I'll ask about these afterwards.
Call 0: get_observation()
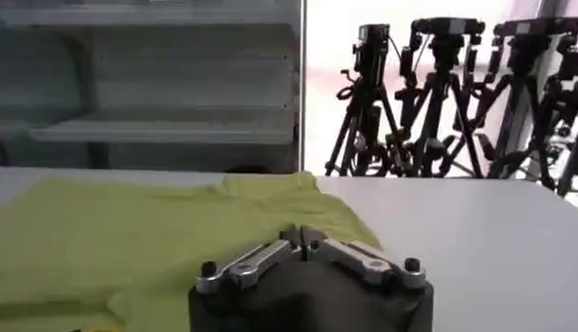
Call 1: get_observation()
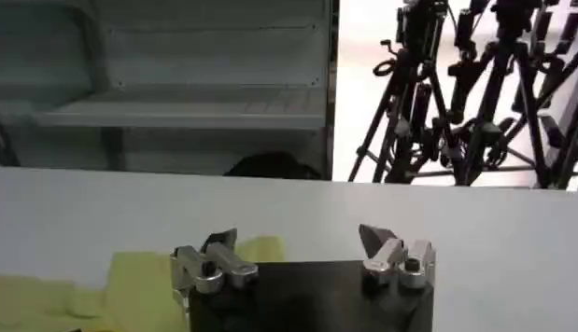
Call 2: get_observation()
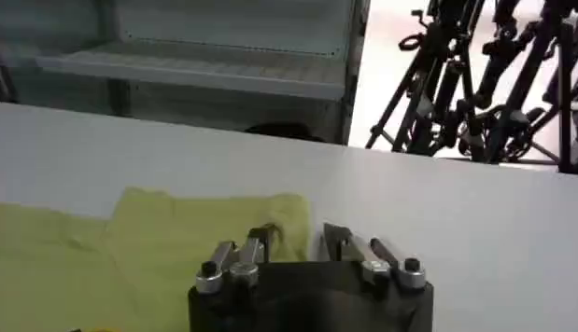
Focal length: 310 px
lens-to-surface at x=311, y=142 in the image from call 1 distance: 1.202 m
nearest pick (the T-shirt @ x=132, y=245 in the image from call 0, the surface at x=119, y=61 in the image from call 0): the T-shirt @ x=132, y=245 in the image from call 0
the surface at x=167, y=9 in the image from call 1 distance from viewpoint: 1.088 m
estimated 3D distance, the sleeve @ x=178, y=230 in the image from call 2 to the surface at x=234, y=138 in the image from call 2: 0.154 m
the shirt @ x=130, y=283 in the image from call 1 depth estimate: 0.243 m
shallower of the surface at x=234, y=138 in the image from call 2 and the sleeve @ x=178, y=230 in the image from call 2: the sleeve @ x=178, y=230 in the image from call 2
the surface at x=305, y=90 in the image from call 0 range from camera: 1.269 m
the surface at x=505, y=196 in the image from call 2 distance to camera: 0.277 m
